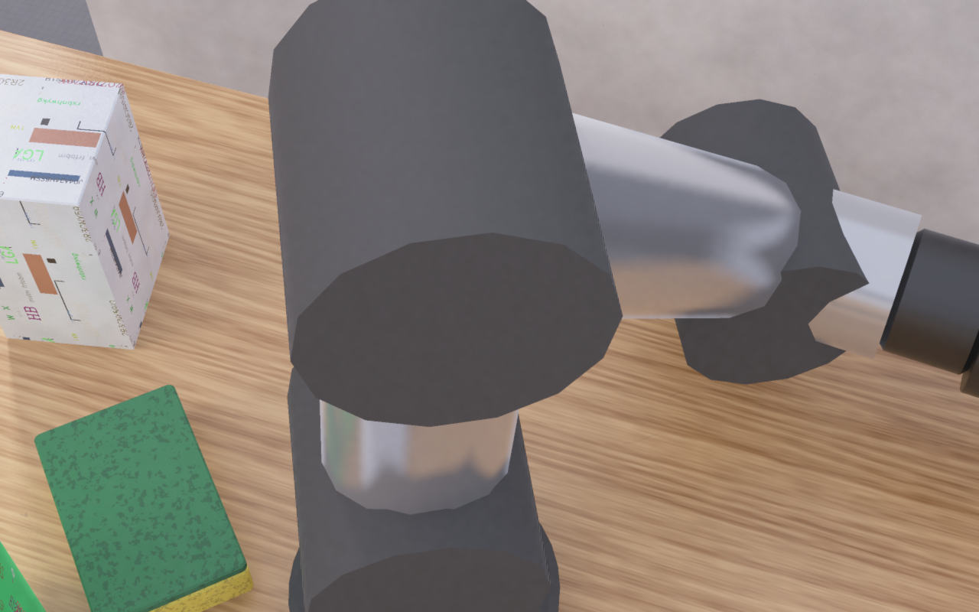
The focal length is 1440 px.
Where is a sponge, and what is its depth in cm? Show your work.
Location: (142, 509)
Edge pixels: (68, 542), (215, 486)
Span in pixels = sqrt((215 - 68)^2 + (542 - 486)^2) = 157 px
Actual span ≈ 7.1 cm
Depth = focal length * actual span / span in pixels = 1440 * 7.1 / 157 = 65.1 cm
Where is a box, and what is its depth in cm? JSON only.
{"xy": [75, 214], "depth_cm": 66.4}
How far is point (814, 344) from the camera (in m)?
0.676
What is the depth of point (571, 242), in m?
0.376
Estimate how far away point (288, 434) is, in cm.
72.7
